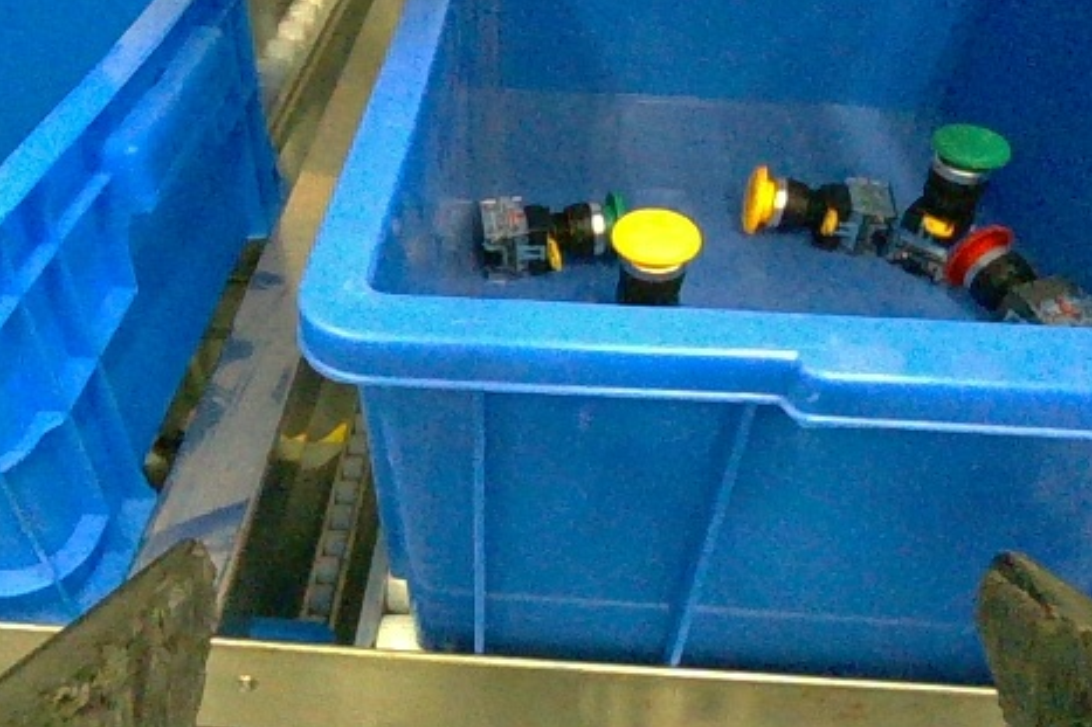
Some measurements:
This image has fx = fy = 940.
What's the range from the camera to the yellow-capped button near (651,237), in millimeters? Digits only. 423
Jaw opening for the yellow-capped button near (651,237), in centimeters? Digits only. 4.0
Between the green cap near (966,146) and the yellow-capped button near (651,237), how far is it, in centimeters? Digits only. 20.4
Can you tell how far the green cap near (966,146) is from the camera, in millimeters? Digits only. 495
